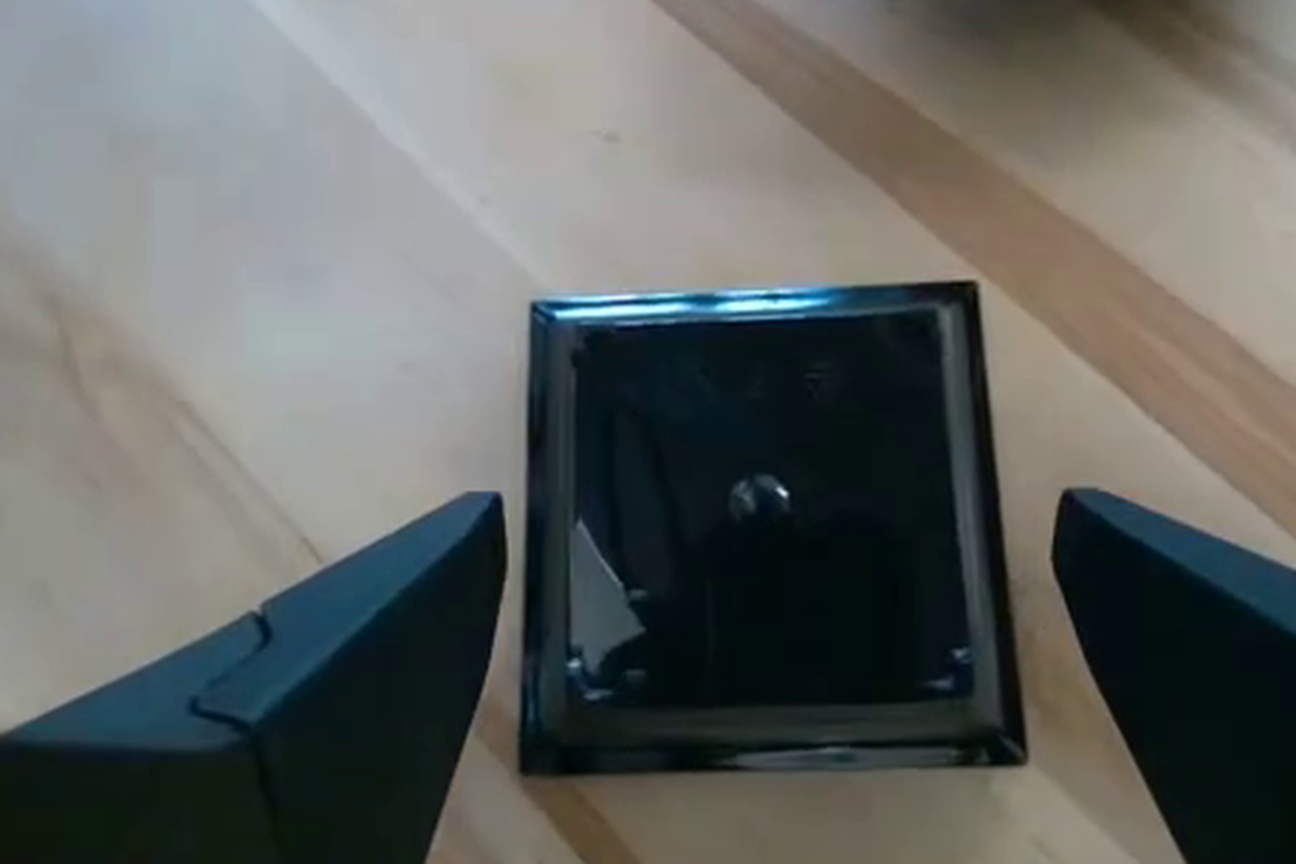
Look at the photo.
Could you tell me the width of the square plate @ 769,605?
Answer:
Around 5.8 cm.
